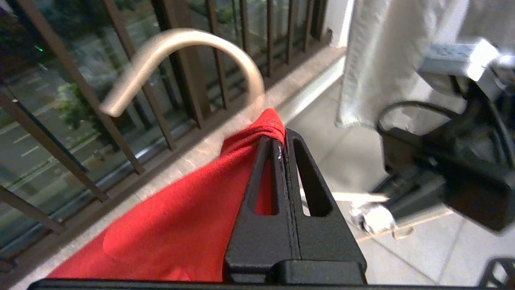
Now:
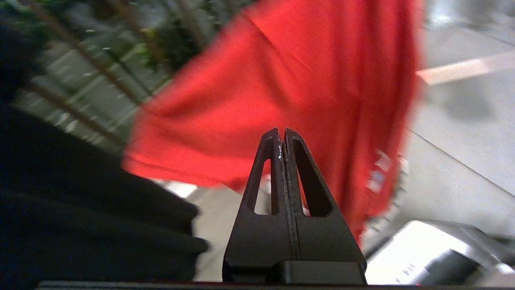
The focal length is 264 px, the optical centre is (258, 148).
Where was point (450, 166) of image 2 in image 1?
[372, 248]
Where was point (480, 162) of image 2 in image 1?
[395, 243]
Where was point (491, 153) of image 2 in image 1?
[402, 233]
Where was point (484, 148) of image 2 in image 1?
[397, 228]
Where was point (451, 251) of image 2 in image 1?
out of view
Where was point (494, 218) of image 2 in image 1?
out of view
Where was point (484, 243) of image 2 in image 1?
out of view
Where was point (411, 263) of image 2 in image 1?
out of view
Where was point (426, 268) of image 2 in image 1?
out of view
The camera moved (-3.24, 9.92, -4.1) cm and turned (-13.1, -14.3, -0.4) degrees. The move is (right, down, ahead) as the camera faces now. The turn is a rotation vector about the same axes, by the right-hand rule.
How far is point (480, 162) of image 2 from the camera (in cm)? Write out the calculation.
Same point in image 1: (395, 243)
Lens distortion: small
Without the rotation = (395, 243) rotated by (13.1, 14.3, 0.4) degrees = (480, 191)
Parallax in y = 191 - 162 = 29 px
Pixels from centre = 191 - 148 = 43 px
Depth = (focal length * move down - pixels from centre * move ahead) / parallax = (264 * 9.92 - 43 * (-4.1)) / 29 = (2618.88 - (-176.3)) / 29 = 2795.18 / 29 = 96.4 cm
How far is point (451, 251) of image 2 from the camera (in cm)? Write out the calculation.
Same point in image 1: out of view, so can't triangulate
Estimated depth ~ 66.3 cm
